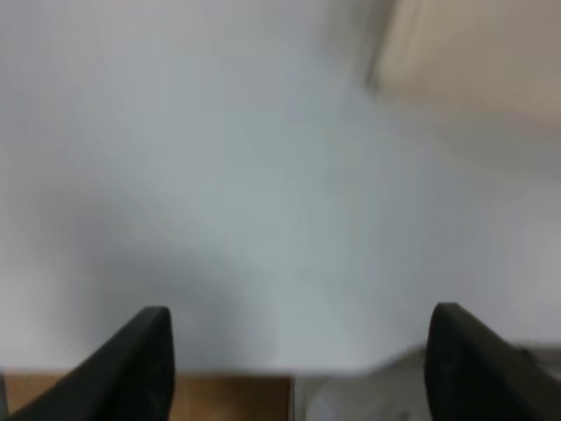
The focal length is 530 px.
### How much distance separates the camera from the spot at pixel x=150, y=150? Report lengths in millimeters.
324 millimeters

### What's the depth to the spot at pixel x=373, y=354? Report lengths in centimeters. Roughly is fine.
37 centimeters

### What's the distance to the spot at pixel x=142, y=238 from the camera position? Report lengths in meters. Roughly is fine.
0.34 meters

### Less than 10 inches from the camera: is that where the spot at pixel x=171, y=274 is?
no

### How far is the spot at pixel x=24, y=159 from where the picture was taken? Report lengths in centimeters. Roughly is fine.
32 centimeters

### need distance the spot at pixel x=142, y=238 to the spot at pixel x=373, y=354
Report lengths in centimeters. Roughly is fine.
18 centimeters

